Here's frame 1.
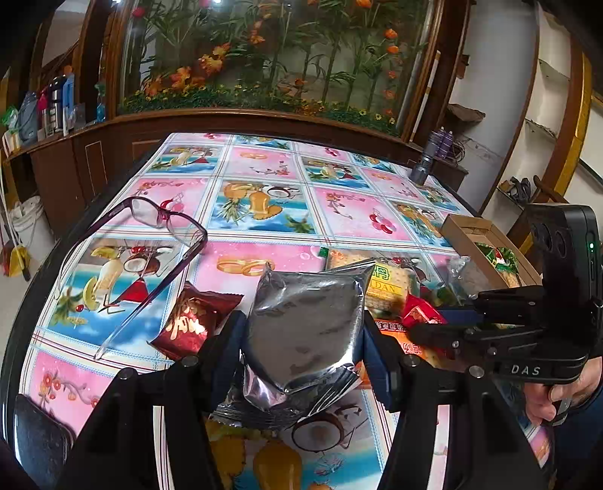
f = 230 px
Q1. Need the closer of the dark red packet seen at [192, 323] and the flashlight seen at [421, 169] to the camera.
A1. dark red packet

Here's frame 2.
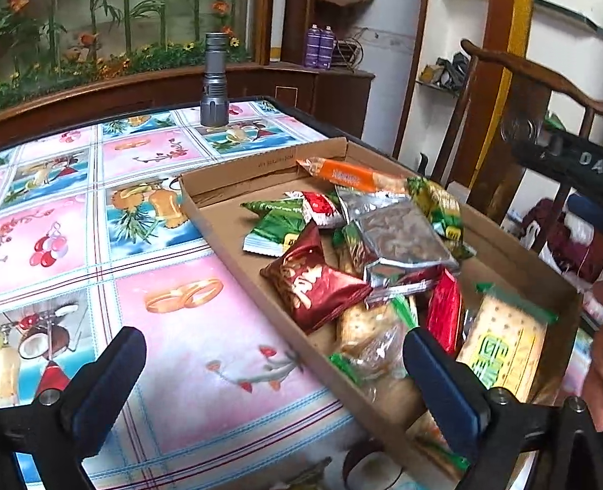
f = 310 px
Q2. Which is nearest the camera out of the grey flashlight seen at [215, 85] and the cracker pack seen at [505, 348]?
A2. cracker pack

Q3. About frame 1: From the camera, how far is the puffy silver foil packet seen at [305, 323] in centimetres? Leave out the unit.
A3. 10.4

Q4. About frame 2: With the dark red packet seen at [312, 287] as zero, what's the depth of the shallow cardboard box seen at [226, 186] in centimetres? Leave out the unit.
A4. 10.8

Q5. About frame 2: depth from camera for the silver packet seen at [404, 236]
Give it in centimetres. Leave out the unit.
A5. 19.0

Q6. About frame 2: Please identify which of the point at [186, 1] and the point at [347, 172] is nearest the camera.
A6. point at [347, 172]

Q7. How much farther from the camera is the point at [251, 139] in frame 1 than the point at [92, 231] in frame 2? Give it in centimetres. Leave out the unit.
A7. 24.7

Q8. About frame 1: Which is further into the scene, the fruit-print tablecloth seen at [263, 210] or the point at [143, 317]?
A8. fruit-print tablecloth seen at [263, 210]

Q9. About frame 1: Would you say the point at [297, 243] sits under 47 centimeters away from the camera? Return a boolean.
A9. True

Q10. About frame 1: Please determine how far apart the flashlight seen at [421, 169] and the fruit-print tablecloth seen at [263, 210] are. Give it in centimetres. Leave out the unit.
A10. 46.7

